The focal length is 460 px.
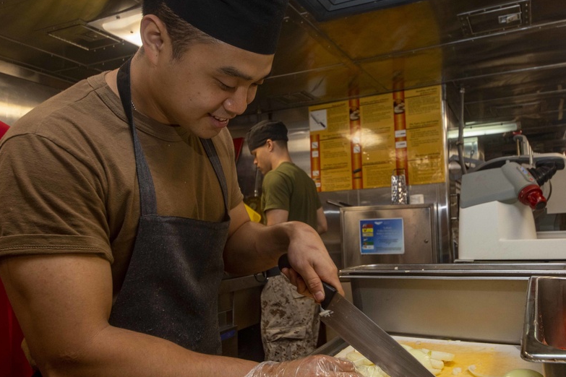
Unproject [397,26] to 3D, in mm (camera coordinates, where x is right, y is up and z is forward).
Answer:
(753, 1059, 2976)

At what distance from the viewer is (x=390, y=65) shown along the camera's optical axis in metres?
3.66

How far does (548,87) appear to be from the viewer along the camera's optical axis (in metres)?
4.26

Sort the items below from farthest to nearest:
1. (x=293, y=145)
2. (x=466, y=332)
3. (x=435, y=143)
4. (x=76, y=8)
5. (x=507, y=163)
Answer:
(x=293, y=145), (x=435, y=143), (x=76, y=8), (x=507, y=163), (x=466, y=332)

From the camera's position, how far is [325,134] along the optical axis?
465cm

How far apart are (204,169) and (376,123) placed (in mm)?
3362

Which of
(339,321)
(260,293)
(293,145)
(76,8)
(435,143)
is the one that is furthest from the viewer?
(293,145)

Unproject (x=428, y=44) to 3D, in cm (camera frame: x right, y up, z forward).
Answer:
(105, 104, 329)

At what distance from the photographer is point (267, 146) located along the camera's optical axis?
3578 mm

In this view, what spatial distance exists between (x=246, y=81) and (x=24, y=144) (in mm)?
460

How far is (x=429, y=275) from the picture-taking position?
4.59 ft

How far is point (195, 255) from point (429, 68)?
3.15 m

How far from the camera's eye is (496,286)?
4.31ft

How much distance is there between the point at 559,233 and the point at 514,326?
1213mm

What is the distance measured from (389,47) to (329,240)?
198 cm

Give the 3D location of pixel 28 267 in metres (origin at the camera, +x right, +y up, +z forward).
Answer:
(-0.44, -0.14, 0.82)

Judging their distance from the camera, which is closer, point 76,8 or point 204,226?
point 204,226

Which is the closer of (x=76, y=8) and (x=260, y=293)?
(x=76, y=8)

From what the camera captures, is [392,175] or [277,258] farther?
[392,175]

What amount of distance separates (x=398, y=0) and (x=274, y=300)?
6.70ft

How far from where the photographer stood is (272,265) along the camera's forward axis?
58.2 inches

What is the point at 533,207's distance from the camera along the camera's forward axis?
72.1 inches

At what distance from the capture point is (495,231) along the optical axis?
1.89 meters
